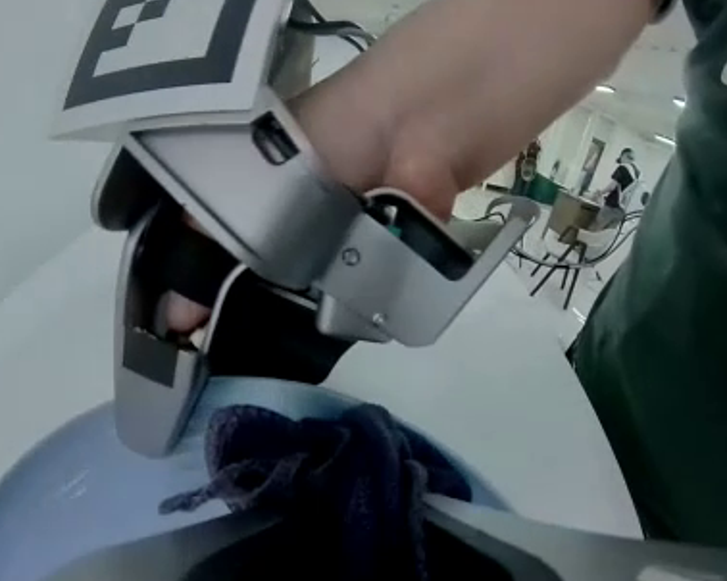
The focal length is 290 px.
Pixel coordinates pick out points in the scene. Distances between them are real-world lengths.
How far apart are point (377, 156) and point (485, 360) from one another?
198mm

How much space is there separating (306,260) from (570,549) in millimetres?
101

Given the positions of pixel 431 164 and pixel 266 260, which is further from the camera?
pixel 431 164

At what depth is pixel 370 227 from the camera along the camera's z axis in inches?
3.84

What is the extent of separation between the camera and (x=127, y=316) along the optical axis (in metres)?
0.10

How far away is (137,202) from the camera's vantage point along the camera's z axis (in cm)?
8.6

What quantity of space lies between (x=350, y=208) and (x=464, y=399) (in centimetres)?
17.2

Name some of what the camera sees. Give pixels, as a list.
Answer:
- dark cloth [324, 464]

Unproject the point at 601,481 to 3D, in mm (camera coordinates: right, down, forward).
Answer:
(177, 130, 145)

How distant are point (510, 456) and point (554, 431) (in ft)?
0.17

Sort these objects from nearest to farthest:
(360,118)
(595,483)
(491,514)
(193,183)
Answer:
(491,514), (193,183), (360,118), (595,483)

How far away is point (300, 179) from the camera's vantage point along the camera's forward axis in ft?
0.27

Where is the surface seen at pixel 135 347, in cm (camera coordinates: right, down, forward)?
(-9.3, 1.9, 9.9)

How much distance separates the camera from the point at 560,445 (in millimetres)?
170

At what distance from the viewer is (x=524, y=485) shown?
14.5 centimetres

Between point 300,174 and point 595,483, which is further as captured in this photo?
point 595,483

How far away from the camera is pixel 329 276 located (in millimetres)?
101

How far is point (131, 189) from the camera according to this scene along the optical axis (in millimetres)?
81
